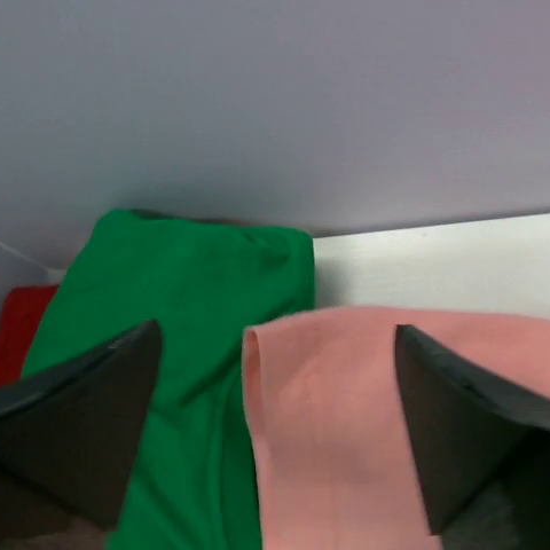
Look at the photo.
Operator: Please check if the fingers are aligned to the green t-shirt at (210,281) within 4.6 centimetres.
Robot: nope
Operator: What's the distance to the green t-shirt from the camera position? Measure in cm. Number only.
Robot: 25
